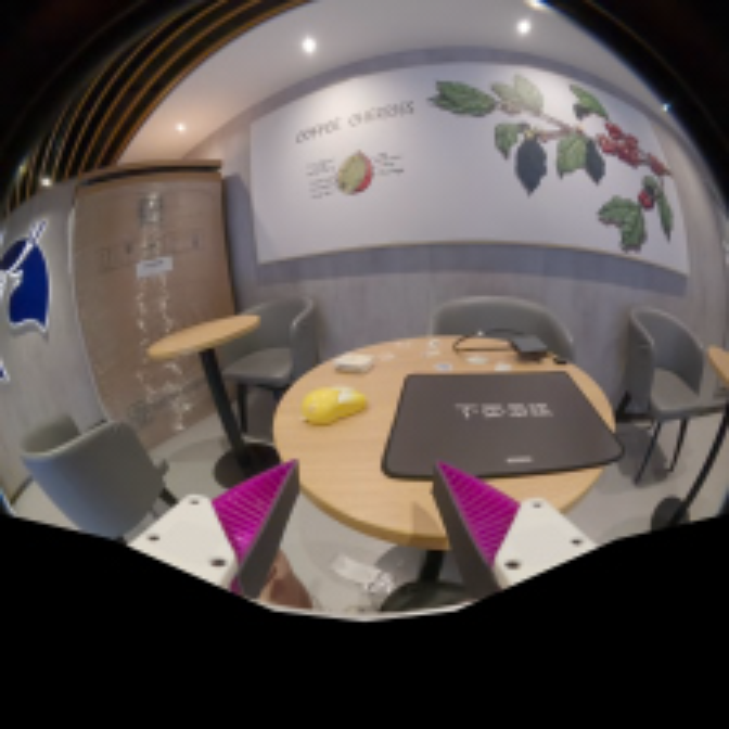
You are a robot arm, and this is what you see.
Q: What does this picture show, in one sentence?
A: A gripper with two magenta-ridged fingers faces a café table holding a dark mat and a yellow mouse-shaped object, with grey chairs and a coffee-themed wall panel behind.
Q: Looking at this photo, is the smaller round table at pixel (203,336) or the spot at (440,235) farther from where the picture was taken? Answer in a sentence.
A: From the camera's viewpoint, the farther of the smaller round table at pixel (203,336) and the spot at (440,235) is the spot at (440,235).
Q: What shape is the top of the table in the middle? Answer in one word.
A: Round
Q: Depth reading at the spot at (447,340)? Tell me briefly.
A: The spot at (447,340) lies at roughly 669mm from the camera.
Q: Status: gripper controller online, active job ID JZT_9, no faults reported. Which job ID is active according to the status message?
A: The active job is JZT_9.
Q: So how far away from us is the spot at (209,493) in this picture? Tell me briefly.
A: Measured from the camera, the spot at (209,493) is 1246mm away.
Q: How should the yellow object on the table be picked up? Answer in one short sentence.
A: Close the fingers gently around its sides and lift it straight up.
